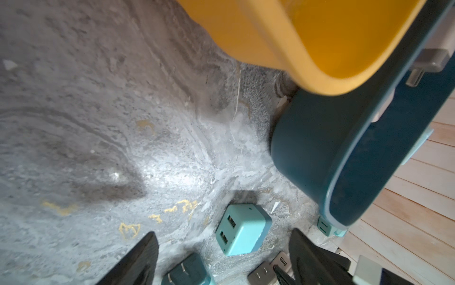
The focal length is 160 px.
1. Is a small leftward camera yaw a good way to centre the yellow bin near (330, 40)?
no
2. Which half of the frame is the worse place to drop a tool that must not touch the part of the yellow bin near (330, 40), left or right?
right
